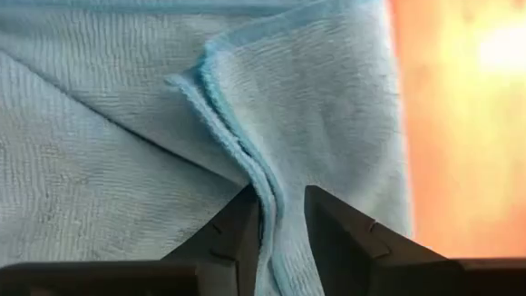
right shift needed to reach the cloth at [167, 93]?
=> no
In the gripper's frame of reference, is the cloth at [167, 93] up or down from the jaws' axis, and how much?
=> The gripper should go 1.4 inches up.
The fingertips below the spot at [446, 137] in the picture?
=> Yes.
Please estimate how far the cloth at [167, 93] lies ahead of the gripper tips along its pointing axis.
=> I'd say 1.0 inches.
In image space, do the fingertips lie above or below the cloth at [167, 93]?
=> In the image, the fingertips are below the cloth at [167, 93].
